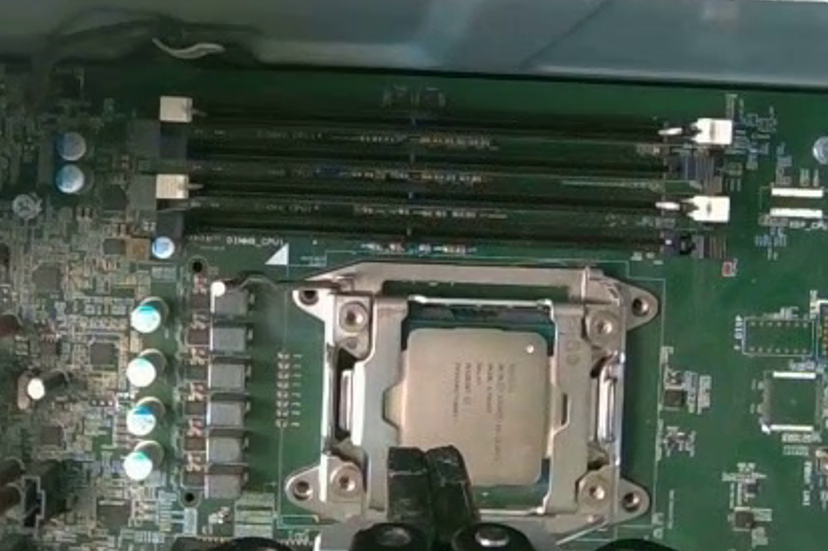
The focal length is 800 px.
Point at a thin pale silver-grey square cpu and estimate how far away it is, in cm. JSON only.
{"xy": [472, 391], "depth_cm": 21.6}
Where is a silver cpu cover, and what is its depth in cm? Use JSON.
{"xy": [526, 397], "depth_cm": 21.7}
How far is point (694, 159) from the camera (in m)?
0.208
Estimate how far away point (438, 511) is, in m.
0.124
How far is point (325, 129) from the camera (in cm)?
22.4
